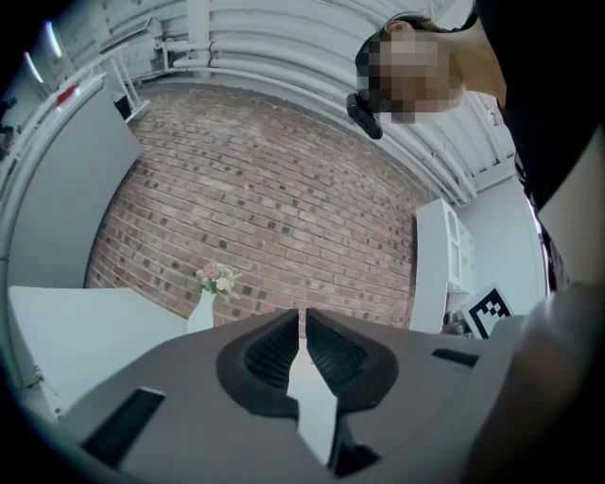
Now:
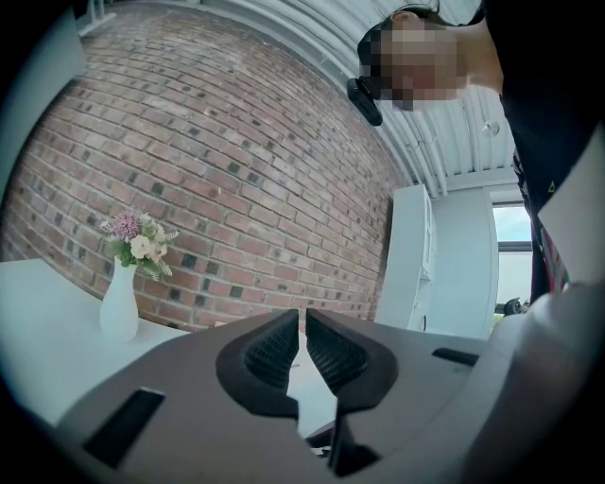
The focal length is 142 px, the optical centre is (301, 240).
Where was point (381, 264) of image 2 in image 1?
[411, 283]
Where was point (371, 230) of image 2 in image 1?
[395, 252]
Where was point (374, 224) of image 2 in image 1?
[399, 246]
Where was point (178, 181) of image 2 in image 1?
[236, 238]
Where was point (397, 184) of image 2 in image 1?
[421, 201]
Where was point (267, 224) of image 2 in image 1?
[299, 262]
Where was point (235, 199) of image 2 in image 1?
[275, 247]
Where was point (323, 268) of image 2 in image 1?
[348, 293]
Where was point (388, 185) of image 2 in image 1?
[409, 205]
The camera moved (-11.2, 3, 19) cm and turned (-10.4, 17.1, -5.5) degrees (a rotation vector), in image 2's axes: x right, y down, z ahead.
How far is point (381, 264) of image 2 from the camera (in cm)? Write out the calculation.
Same point in image 1: (411, 283)
Lens distortion: too large to triangulate
Depth by eye ≈ 111.3 cm
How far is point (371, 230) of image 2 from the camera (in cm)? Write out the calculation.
Same point in image 1: (395, 252)
Lens distortion: too large to triangulate
Depth by eye ≈ 100.3 cm
